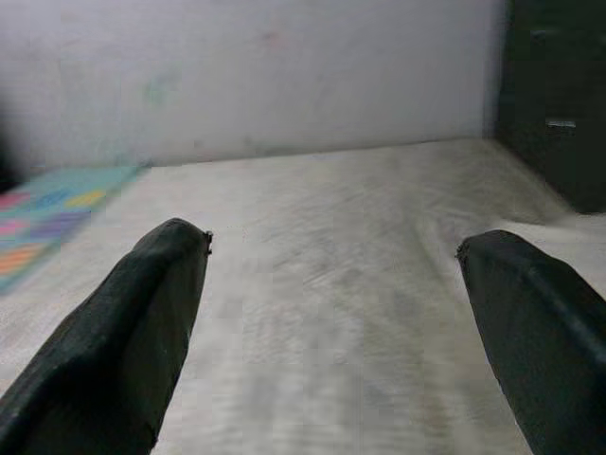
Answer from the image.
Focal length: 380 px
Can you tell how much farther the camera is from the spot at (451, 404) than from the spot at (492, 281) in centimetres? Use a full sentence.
Seen from the camera, the spot at (451, 404) lies further off than the spot at (492, 281) by about 41.5 cm.
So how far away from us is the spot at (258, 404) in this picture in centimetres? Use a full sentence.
The estimated depth of the spot at (258, 404) from the camera is 53.4 cm.
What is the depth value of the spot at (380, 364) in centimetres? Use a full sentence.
The depth of the spot at (380, 364) is 56.9 cm.
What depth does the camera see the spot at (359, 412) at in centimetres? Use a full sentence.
Measured from the camera, the spot at (359, 412) is 50.7 cm away.
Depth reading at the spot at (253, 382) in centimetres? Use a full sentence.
In this image, the depth of the spot at (253, 382) is roughly 56.6 cm.
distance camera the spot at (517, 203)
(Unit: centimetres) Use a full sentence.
Along the camera's viewing axis, the spot at (517, 203) is 89.6 cm out.
